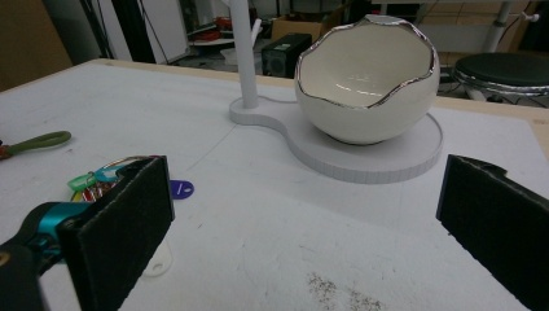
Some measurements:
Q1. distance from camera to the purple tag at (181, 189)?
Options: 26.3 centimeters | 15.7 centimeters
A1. 26.3 centimeters

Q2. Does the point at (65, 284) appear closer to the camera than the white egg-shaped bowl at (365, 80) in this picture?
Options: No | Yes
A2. Yes

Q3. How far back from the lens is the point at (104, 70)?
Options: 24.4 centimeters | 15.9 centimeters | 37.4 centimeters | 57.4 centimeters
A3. 57.4 centimeters

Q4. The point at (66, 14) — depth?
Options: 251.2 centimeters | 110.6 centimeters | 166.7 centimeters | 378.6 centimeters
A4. 166.7 centimeters

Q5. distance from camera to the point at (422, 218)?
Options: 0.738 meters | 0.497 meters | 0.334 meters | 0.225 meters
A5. 0.225 meters

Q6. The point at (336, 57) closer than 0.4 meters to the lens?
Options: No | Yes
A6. Yes

